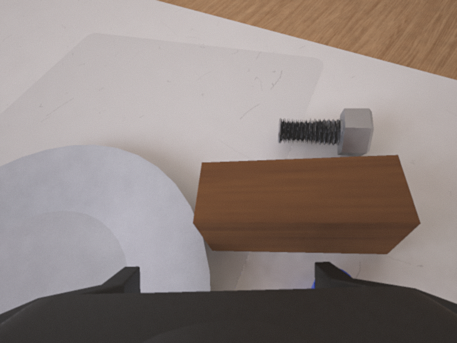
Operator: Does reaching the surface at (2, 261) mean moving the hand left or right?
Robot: left
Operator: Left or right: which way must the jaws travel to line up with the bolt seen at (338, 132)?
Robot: right
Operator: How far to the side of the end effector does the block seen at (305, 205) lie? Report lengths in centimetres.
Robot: right 3.9 cm
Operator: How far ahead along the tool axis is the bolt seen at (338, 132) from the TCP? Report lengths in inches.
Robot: about 2.2 in
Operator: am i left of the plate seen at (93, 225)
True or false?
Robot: false
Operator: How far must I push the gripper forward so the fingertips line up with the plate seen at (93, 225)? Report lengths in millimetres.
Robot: about 71 mm
